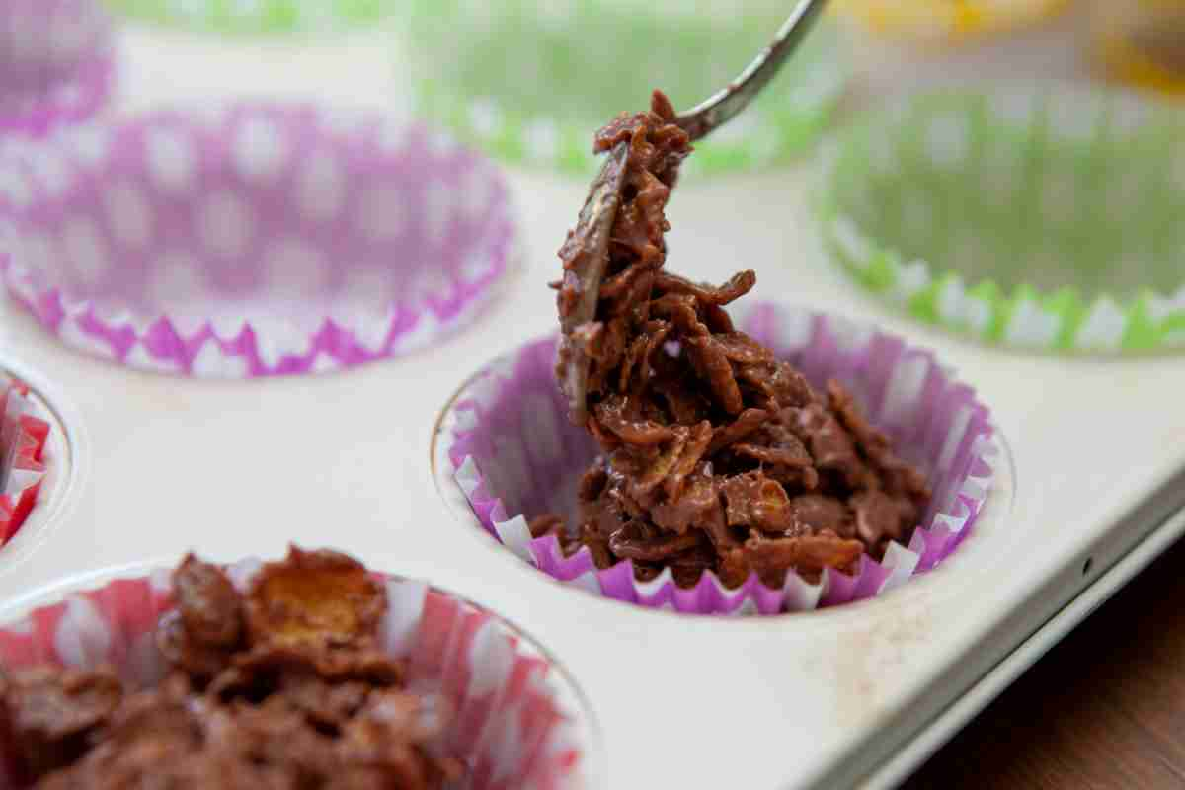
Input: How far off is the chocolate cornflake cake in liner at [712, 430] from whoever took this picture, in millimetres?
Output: Its depth is about 239 millimetres.
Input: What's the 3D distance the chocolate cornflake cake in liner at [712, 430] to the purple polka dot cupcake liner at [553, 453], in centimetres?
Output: ~3.7 centimetres
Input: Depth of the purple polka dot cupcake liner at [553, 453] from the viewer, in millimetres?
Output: 270 millimetres.
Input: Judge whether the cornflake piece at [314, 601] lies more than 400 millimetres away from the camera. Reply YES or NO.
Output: NO.
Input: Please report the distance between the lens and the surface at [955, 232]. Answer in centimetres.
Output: 32.9 centimetres.
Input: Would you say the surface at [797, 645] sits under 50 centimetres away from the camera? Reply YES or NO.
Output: YES.
